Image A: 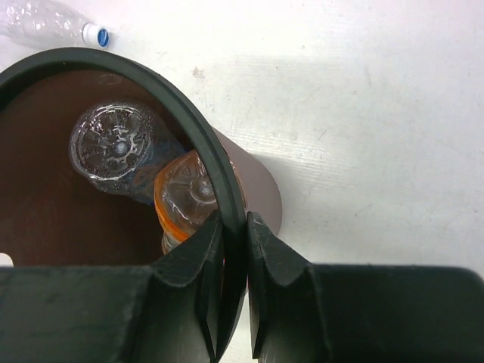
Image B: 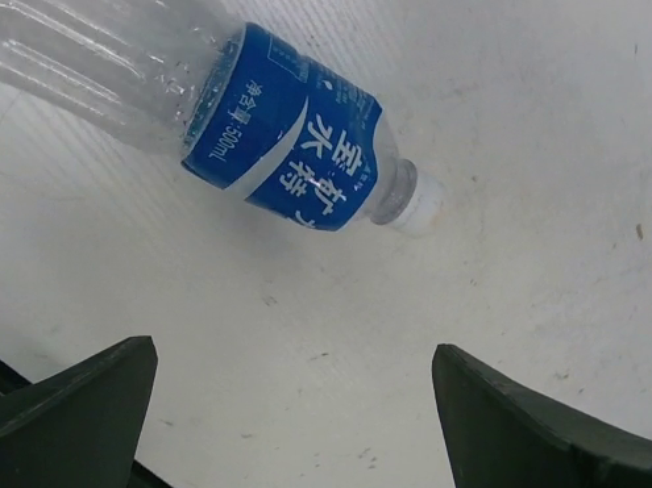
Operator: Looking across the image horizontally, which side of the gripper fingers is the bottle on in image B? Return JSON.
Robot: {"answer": "left"}
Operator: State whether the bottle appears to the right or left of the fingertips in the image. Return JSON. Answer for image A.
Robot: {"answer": "left"}
